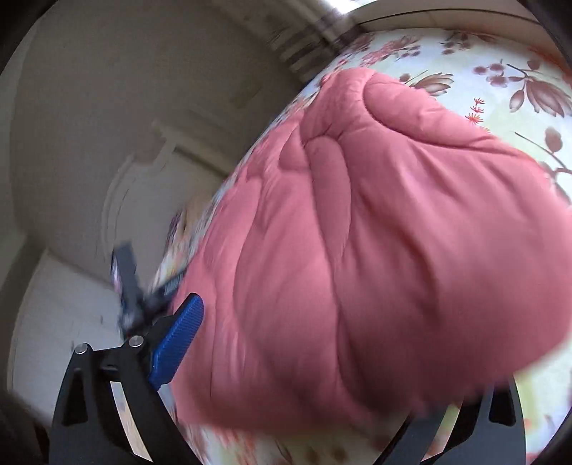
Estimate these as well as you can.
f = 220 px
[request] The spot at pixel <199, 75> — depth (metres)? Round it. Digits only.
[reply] 0.82
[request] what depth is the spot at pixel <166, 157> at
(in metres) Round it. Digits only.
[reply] 1.06
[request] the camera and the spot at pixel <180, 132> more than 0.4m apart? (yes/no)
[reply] yes
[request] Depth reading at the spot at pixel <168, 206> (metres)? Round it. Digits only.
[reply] 1.27
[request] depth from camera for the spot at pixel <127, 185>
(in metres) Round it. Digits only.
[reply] 1.11
